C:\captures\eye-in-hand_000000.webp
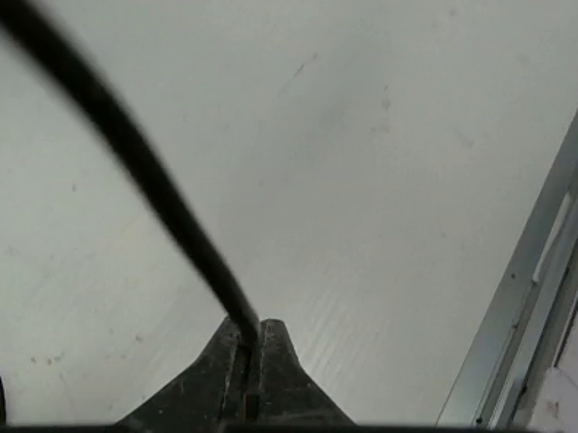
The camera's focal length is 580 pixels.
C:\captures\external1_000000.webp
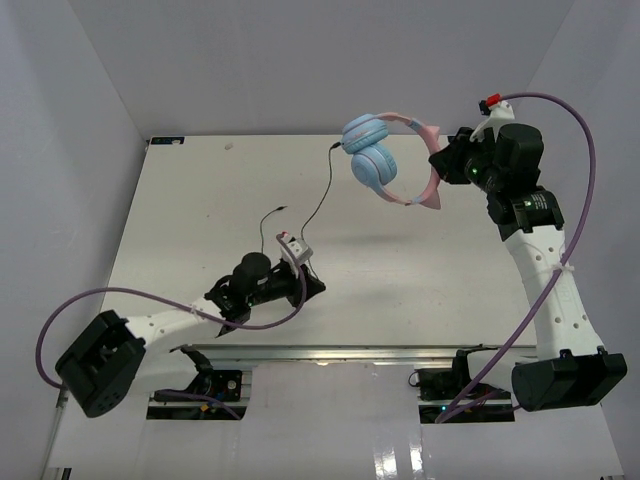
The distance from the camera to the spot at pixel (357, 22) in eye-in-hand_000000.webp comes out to 346 mm.
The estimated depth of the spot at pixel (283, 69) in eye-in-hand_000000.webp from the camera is 312 mm.
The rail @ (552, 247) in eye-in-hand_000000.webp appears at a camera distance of 333 mm.
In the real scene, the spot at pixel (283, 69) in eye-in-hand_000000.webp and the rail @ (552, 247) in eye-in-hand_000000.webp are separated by 184 mm, point to point.
